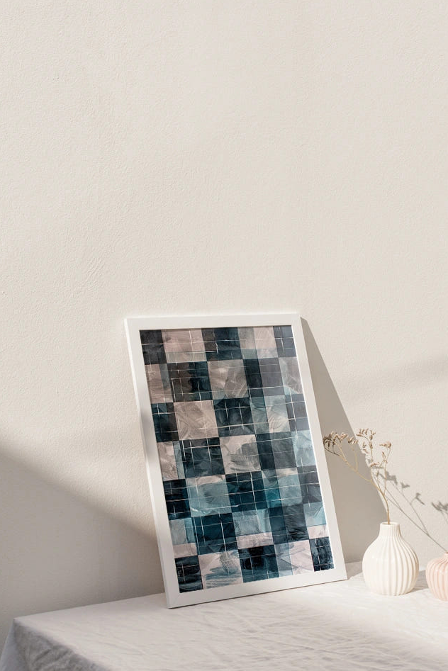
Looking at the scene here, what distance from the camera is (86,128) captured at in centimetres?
166

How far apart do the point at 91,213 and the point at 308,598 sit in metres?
0.99

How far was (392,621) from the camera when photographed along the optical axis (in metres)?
1.37

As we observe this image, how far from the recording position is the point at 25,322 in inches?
61.3

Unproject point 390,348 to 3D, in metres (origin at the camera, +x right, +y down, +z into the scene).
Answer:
(0.46, 0.04, 1.98)

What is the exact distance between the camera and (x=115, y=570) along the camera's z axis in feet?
5.24

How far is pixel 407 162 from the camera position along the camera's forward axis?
2049 mm

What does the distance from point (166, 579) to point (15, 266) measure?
75 centimetres

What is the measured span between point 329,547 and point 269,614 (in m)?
0.31

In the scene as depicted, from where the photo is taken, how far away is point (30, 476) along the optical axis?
154cm

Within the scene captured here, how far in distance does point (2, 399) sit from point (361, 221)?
3.48ft

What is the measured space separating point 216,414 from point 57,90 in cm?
83

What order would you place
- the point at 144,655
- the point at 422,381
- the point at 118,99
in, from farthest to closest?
the point at 422,381
the point at 118,99
the point at 144,655

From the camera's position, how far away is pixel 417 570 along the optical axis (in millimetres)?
1576

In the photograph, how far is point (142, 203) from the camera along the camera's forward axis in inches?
67.3

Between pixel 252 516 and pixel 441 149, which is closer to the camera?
pixel 252 516

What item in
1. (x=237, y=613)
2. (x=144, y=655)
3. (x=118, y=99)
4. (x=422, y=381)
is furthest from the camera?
(x=422, y=381)

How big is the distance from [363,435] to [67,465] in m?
0.77

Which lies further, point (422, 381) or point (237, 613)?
point (422, 381)

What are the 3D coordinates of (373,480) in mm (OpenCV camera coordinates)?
(400, 389, 1902)

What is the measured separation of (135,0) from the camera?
1742 millimetres

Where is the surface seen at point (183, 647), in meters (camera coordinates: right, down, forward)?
(-0.07, 0.55, 1.24)
